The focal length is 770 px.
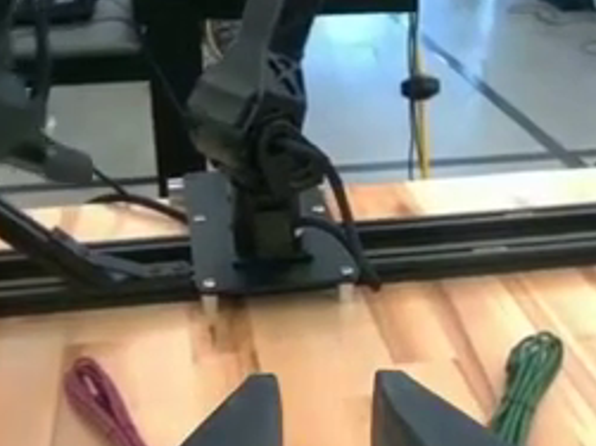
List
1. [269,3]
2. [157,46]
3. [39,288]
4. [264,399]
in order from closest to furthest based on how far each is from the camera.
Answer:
[264,399] < [269,3] < [39,288] < [157,46]

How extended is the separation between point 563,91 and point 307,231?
333.6 centimetres

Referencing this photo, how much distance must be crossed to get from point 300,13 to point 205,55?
21.77 inches

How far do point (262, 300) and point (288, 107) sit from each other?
15.5 centimetres

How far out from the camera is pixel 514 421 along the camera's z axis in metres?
0.473

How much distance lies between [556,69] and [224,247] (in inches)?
145.73

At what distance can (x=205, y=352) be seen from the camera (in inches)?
21.47

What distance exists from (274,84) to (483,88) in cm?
336.6

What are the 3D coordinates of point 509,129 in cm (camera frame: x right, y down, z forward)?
(87.0, -38.4, 327.5)

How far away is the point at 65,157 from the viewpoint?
0.418 meters

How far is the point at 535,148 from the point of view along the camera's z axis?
10.155 feet

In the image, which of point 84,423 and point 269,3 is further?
point 269,3

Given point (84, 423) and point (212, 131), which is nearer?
point (84, 423)

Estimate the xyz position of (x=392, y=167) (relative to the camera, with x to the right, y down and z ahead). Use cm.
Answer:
(35.2, -20.6, 295.1)

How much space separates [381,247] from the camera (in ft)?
2.163

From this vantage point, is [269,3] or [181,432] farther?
[269,3]

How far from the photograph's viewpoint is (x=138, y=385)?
20.06 inches

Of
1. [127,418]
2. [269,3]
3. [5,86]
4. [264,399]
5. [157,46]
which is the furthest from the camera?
[157,46]

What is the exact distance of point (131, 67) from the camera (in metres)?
1.069

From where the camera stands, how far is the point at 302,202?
2.182ft

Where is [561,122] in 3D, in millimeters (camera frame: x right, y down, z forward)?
(1109, -422, 3352)

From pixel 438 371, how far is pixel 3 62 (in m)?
0.339

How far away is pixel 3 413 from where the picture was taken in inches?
19.02
